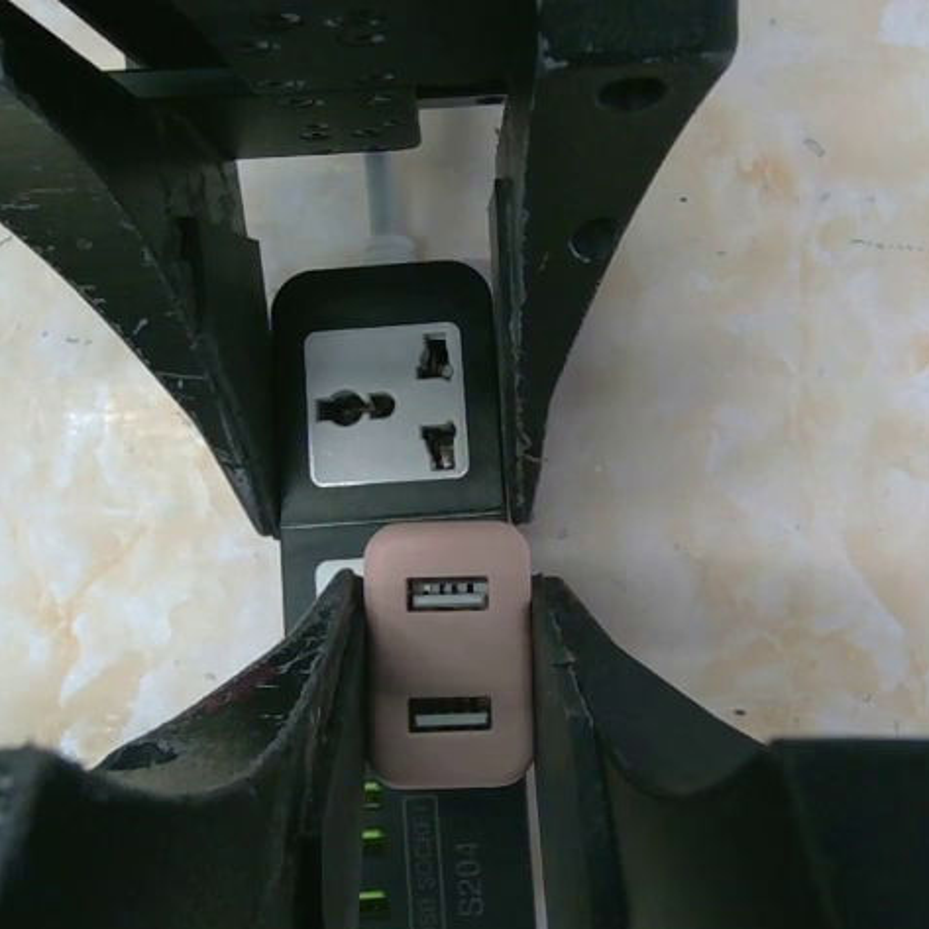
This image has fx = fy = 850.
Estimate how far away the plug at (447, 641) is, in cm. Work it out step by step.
Physical size ≈ 4.0 cm
Endpoints: (446, 521), (449, 788)
Apparent size = √((449 - 446)² + (788 - 521)²) = 267 px
Distance from the camera = focal length × physical size / apparent size = 850 × 4.0 / 267 = 12.7 cm
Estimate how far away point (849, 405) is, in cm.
21.2
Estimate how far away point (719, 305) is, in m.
0.214
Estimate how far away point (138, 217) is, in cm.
11.6
